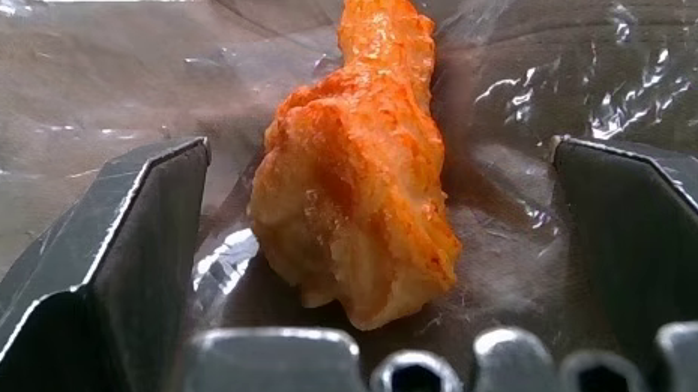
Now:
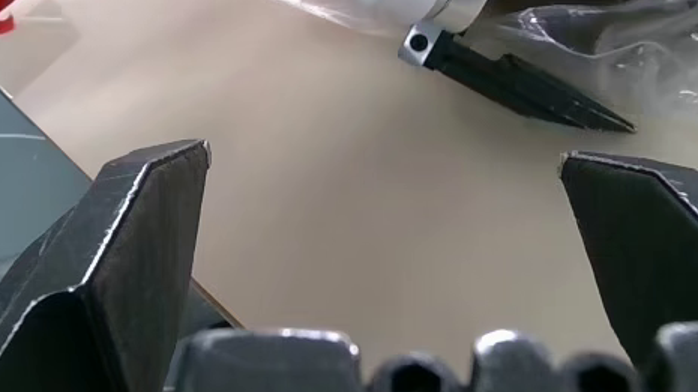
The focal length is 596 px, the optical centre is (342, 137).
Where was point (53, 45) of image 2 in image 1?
out of view
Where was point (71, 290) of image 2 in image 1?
on the gripper
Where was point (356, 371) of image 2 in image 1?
on the gripper
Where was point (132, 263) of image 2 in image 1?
on the gripper
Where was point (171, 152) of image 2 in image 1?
on the gripper
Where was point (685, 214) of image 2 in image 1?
on the gripper
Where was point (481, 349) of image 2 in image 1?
on the gripper
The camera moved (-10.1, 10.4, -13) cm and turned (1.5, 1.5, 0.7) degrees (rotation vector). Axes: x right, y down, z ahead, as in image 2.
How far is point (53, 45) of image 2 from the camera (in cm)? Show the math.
Match in image 1: out of view, so can't triangulate
Depth by eye ≈ 28.6 cm
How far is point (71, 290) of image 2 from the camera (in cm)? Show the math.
Match in image 1: it moves with the camera, so can't triangulate
Depth by eye ≈ 5.7 cm
